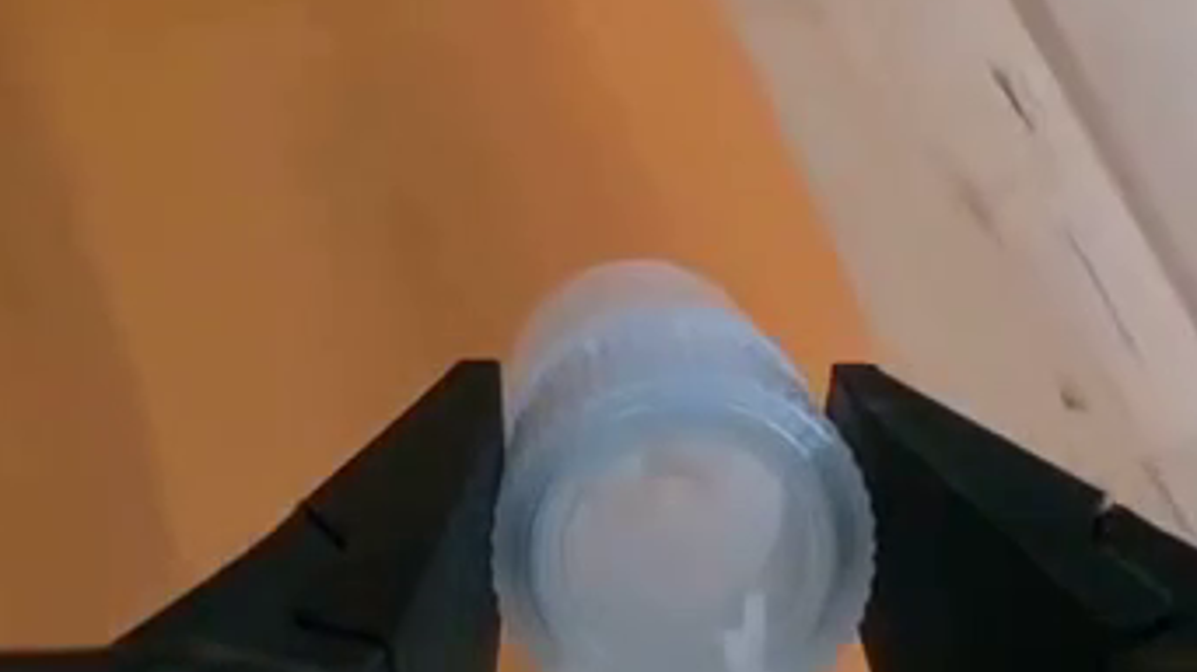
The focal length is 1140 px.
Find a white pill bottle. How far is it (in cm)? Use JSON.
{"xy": [670, 498], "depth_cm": 8.7}
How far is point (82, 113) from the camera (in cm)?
26.6
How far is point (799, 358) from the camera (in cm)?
24.5
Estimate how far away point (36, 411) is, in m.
0.242
